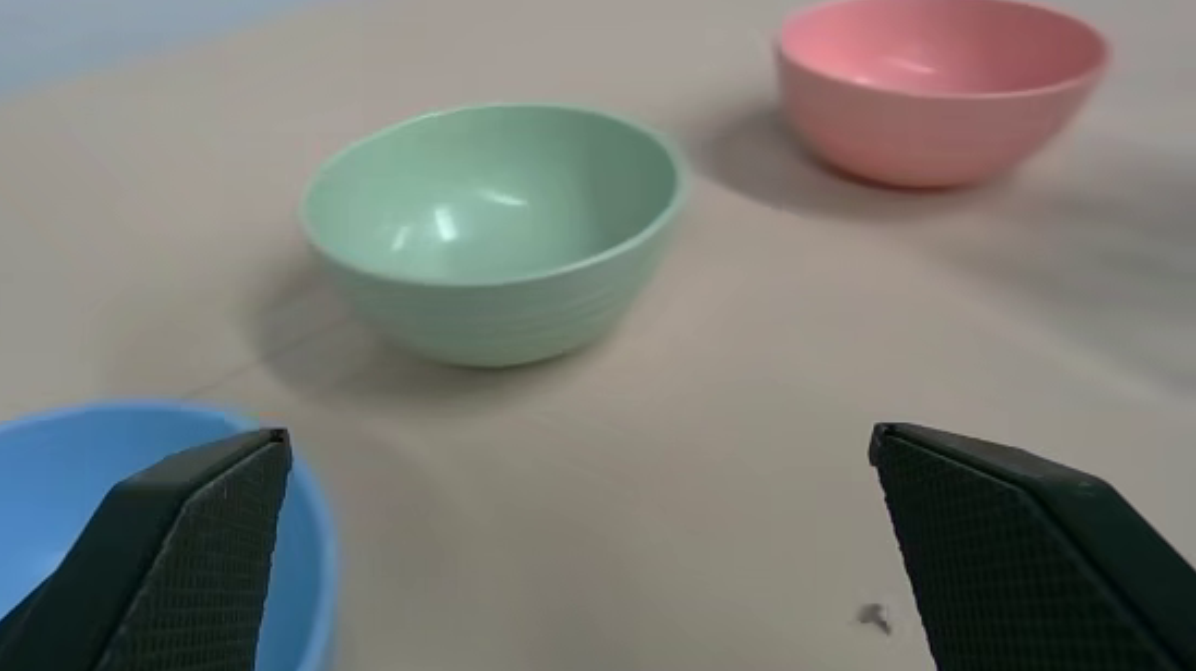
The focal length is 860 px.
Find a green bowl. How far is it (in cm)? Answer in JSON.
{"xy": [491, 234], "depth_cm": 35.6}
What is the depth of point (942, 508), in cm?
8.9
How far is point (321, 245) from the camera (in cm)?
28.2
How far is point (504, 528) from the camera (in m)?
0.253
